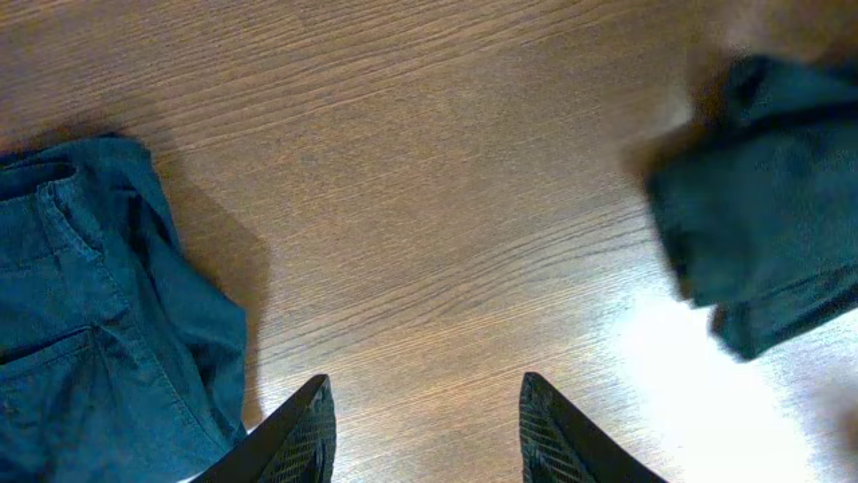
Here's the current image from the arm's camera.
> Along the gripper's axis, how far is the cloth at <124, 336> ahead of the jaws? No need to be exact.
approximately 14 cm
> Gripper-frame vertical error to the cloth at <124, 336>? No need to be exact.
down: 10 cm
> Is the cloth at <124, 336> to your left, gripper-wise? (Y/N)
Y
